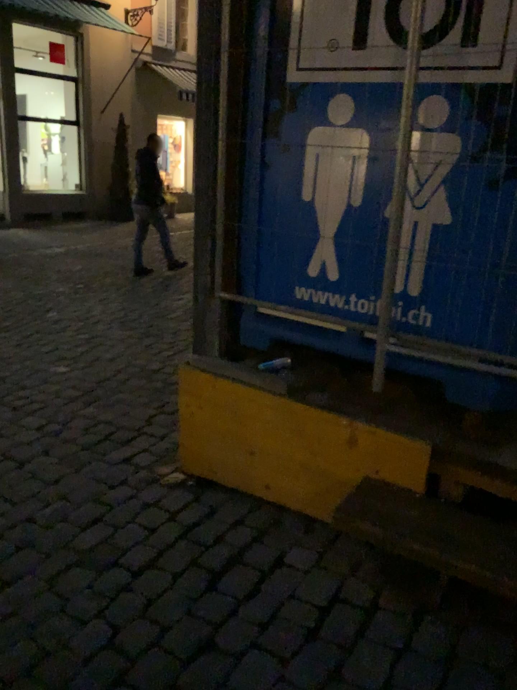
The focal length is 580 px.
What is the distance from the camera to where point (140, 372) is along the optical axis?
388 centimetres

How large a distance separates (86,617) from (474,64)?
6.69 feet

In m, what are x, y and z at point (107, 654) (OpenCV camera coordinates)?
(-0.43, 0.90, 1.64)

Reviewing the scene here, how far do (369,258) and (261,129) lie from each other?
64 centimetres

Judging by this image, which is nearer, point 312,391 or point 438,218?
point 438,218

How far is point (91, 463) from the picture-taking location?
2676 mm

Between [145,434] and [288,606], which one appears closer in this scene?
[288,606]

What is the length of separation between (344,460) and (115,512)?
3.09 feet

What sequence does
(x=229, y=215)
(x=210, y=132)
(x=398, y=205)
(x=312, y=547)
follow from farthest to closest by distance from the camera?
(x=229, y=215)
(x=210, y=132)
(x=312, y=547)
(x=398, y=205)

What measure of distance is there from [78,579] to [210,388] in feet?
2.79

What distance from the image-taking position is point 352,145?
196 centimetres

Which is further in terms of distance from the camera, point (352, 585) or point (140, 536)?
point (140, 536)

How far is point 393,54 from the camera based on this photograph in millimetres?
1830

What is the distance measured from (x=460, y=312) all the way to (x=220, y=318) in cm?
104

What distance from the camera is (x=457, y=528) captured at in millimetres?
1722

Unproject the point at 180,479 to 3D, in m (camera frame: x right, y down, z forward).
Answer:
(-0.34, 0.62, 2.52)

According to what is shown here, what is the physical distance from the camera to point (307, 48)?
1.98 m

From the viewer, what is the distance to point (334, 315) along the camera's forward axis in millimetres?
2154

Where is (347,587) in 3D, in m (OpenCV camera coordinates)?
(0.29, 0.80, 1.86)

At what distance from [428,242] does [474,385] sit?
1.63ft

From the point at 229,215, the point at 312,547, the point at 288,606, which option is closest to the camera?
the point at 288,606

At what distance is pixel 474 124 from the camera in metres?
1.74

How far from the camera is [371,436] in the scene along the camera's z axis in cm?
199
